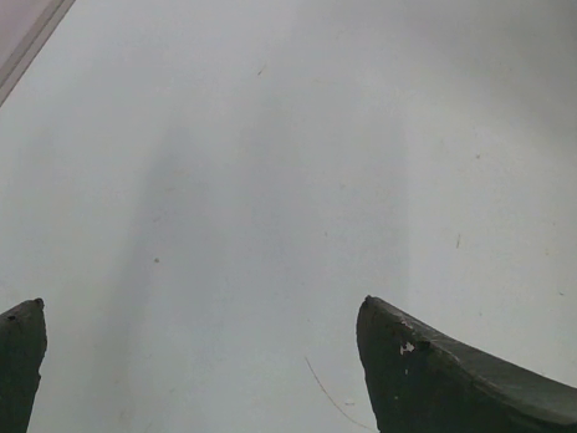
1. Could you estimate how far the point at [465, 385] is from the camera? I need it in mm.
92
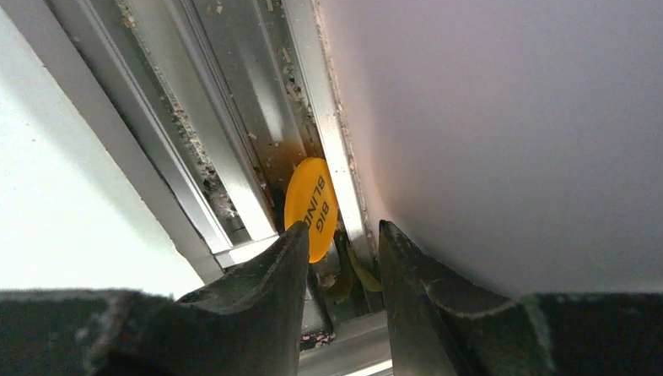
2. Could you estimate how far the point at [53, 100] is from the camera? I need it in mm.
88
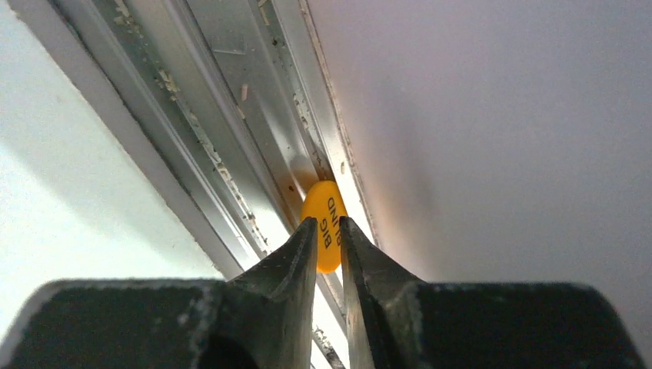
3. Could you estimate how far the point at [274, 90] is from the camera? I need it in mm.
145
